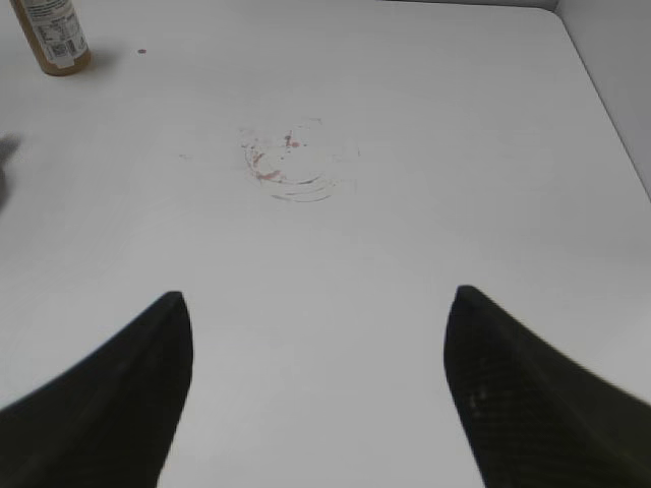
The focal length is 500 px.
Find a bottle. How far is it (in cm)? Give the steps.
Pixel: (51, 25)
Opposite edges: (28, 42), (78, 21)
Size in pixels = √((78 − 28)² + (42 − 21)²) = 54 px
True size ≈ 5.1 cm
Distance from the camera = focal length × true size / size in pixels = 500 × 5.1 / 54 = 47.2 cm
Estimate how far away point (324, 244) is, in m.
0.385
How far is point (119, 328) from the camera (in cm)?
33.6
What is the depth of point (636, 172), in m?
0.447
